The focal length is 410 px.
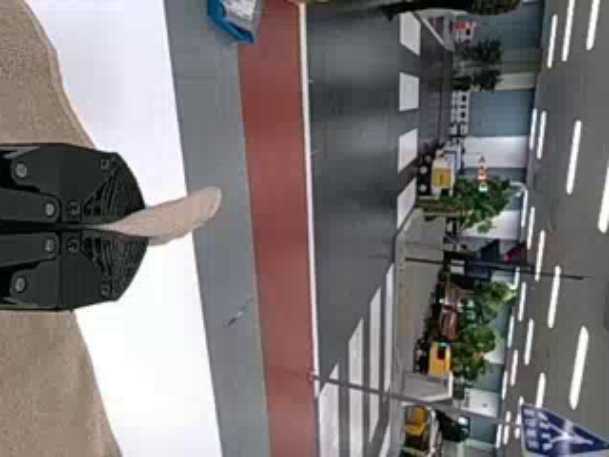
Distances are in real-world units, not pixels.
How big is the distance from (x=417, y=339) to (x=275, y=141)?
844.7 centimetres

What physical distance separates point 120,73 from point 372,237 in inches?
192.53

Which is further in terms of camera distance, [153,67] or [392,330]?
[392,330]

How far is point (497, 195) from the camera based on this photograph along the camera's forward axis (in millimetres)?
8699

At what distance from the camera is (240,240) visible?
2.307 meters

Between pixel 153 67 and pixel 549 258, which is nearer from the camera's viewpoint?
pixel 153 67

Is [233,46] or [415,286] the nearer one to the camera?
[233,46]

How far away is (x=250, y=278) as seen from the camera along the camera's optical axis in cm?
242.2

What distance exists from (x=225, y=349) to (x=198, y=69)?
55.97 inches

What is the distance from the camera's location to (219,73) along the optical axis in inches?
78.39

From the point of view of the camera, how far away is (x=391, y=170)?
19.684ft

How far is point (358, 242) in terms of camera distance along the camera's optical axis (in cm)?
465.4

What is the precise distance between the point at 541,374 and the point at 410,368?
8.871ft

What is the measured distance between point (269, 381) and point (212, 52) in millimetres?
2063

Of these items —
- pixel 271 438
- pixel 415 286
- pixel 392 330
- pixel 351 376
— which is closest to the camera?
pixel 271 438

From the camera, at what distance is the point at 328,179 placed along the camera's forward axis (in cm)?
359.7

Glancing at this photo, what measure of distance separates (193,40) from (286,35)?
1036 mm

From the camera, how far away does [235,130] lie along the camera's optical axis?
2.159 m

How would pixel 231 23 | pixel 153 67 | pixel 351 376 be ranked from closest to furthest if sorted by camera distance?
pixel 153 67 → pixel 231 23 → pixel 351 376

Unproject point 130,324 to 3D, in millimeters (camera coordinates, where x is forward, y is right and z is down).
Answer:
(472, -204, 113)

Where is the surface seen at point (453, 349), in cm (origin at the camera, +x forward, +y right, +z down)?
(1003.5, 356.4, 289.7)

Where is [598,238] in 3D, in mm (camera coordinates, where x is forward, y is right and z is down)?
(5724, 3964, 141)

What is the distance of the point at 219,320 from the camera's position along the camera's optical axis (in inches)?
84.29
